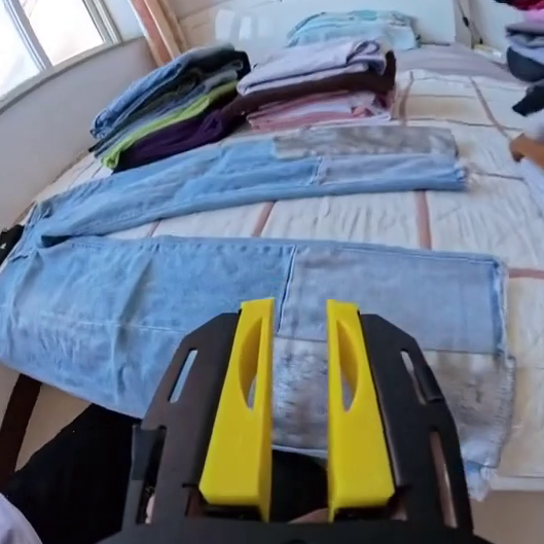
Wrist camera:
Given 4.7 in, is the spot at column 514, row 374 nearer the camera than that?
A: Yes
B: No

B

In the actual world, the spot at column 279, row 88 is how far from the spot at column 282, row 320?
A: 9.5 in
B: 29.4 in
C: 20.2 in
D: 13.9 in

C

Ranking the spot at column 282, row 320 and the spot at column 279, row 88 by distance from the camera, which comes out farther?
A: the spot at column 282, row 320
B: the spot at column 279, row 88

B

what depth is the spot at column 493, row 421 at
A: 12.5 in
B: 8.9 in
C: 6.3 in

C

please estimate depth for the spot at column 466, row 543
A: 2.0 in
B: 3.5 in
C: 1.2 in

C

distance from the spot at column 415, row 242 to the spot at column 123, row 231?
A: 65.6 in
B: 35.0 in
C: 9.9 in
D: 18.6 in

D

